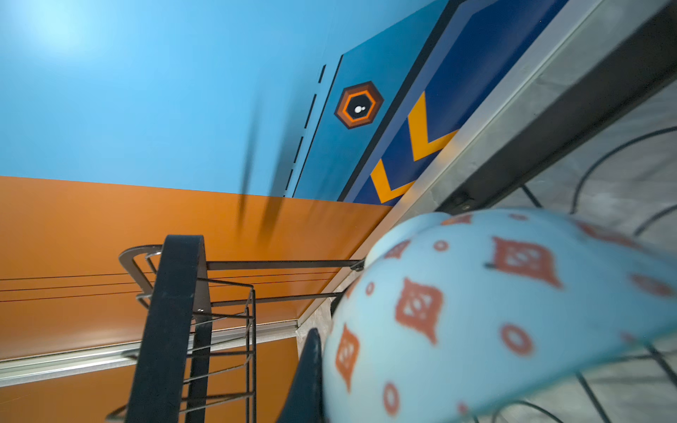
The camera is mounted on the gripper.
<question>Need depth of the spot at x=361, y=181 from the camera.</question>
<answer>The depth of the spot at x=361, y=181 is 313 millimetres.</answer>
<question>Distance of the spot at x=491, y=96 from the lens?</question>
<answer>The range from the camera to the spot at x=491, y=96 is 237 millimetres.</answer>
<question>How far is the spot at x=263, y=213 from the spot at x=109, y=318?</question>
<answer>The spot at x=263, y=213 and the spot at x=109, y=318 sit about 443 millimetres from each other.</answer>
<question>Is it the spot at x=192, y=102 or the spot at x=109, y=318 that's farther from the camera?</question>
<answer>Measured from the camera, the farther of the spot at x=192, y=102 and the spot at x=109, y=318 is the spot at x=109, y=318.</answer>
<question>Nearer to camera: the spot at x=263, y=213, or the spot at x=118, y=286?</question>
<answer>Out of the spot at x=263, y=213 and the spot at x=118, y=286, closest to the camera is the spot at x=263, y=213.</answer>
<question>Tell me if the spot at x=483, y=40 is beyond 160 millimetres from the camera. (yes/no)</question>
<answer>yes</answer>
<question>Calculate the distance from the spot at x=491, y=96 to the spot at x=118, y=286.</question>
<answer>Straight-line distance, the spot at x=491, y=96 to the spot at x=118, y=286: 584 millimetres.</answer>
